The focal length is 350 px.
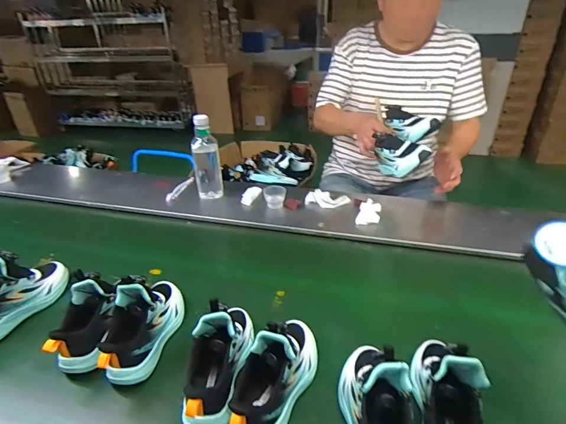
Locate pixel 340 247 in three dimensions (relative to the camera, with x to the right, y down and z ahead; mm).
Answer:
(143, 87, 866)

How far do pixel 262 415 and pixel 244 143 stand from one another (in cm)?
152.2

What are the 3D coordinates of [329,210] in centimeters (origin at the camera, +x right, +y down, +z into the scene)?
(13.5, -0.4, 100.5)

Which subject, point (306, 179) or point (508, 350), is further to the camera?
point (306, 179)

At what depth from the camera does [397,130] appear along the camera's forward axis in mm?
943

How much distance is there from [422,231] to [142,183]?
0.938 metres

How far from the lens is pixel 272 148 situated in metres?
1.749

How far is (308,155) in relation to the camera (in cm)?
176.2

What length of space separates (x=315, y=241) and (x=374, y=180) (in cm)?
49.2

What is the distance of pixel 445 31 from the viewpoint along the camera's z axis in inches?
44.25

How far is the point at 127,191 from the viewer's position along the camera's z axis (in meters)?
1.180

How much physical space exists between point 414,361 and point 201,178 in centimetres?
76.6

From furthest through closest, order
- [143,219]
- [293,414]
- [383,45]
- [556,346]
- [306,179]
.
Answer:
[306,179] → [383,45] → [143,219] → [556,346] → [293,414]

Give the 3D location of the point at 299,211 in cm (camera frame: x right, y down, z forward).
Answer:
(4.9, -0.1, 101.3)

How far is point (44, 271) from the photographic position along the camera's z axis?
710 millimetres

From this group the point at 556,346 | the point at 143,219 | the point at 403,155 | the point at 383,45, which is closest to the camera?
the point at 556,346

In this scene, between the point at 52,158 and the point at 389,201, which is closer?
the point at 389,201

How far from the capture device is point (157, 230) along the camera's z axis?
1002mm

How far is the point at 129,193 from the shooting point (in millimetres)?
1190

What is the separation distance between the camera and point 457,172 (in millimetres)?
918

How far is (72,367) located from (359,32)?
123.5 cm

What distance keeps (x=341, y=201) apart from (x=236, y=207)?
322 mm

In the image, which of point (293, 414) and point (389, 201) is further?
point (389, 201)
